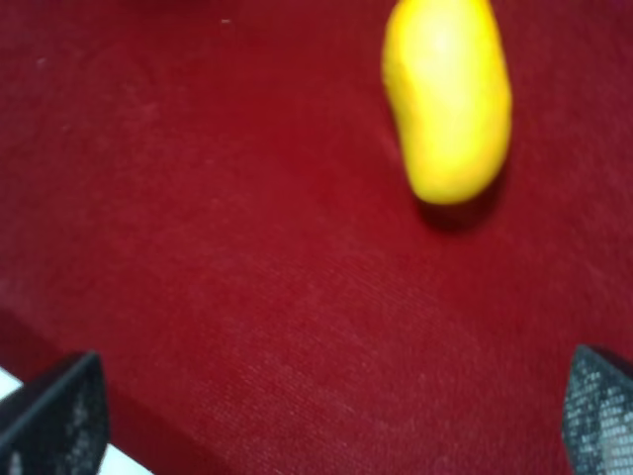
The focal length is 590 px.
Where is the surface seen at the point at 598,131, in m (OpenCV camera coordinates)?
(0.166, -0.065, 0.353)

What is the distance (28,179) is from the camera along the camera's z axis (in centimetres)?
32.6

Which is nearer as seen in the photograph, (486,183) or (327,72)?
(486,183)

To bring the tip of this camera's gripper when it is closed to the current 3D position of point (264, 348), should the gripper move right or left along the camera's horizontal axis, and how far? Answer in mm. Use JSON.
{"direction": "left", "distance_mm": 32}

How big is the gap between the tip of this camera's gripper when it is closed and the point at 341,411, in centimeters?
22.1

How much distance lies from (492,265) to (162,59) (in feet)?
0.719

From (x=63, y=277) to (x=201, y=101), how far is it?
0.122 meters

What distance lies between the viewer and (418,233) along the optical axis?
340mm

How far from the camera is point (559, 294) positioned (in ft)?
1.129

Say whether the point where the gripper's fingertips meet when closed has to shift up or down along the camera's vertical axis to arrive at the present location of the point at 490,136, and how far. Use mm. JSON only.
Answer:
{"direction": "up", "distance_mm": 83}

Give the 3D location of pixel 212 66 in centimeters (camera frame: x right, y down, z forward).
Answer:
(-5.8, -9.8, 33.7)

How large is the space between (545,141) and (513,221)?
0.167ft

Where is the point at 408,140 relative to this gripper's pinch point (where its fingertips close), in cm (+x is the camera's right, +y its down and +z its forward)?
(4.4, -8.4, 19.2)

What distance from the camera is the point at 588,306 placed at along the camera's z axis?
13.58 inches

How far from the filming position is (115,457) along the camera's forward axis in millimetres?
318

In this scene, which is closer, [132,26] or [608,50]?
[132,26]

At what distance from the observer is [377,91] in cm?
34.4

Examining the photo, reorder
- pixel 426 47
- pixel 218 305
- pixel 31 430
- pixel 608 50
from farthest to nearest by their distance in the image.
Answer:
pixel 608 50, pixel 218 305, pixel 426 47, pixel 31 430

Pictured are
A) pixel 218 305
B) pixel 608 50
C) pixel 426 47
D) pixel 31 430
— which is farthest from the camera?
pixel 608 50

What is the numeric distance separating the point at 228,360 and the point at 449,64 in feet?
0.631

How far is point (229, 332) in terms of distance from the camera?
32.9 cm

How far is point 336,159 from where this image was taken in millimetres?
339

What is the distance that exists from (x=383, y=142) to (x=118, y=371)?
0.194m

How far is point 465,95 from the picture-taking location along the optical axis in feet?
0.961

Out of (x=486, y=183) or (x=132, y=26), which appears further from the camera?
(x=132, y=26)

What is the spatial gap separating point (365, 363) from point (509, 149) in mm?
149

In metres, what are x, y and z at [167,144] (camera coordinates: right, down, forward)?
(-0.082, -0.054, 0.333)
